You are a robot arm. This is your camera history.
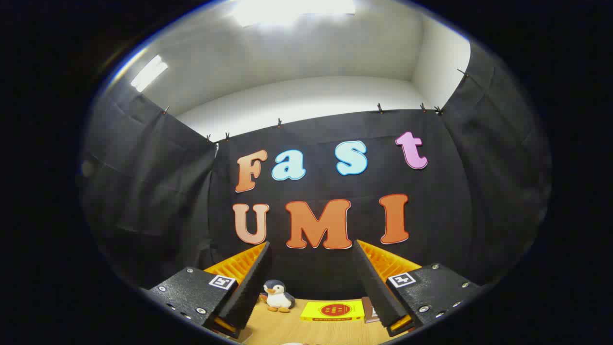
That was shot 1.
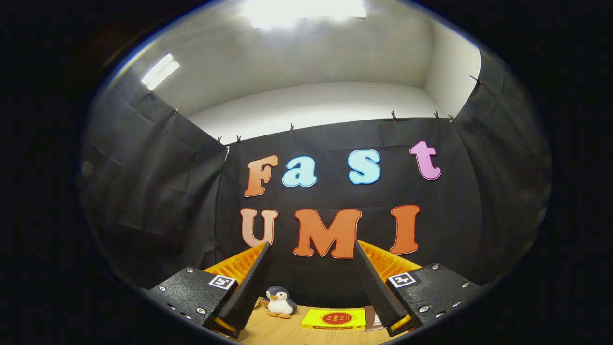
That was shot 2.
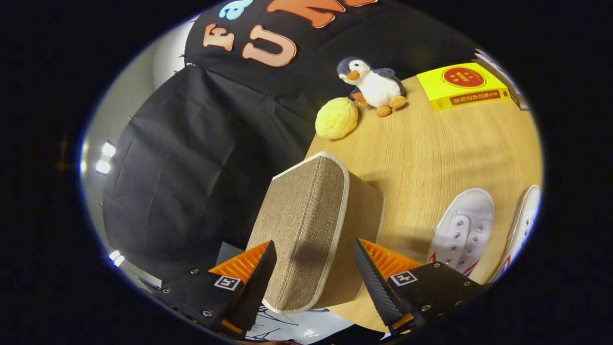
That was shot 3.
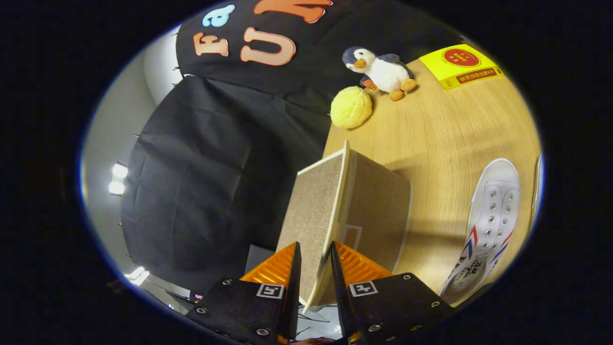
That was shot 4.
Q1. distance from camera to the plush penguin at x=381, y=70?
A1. 31.6 centimeters

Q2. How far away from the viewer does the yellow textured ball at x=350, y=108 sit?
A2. 45.4 centimeters

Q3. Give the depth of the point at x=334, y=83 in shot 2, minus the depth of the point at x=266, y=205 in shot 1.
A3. 100.9 centimeters

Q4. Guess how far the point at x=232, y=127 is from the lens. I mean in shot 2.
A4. 194.8 centimeters

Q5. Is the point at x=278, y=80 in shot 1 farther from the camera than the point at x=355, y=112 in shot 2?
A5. Yes

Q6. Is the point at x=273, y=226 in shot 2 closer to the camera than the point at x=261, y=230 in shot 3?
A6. No

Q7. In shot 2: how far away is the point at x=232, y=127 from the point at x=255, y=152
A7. 102.2 centimeters

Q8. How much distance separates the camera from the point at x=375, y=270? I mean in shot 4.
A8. 7.9 centimeters

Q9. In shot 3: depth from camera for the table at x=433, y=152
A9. 23.6 centimeters

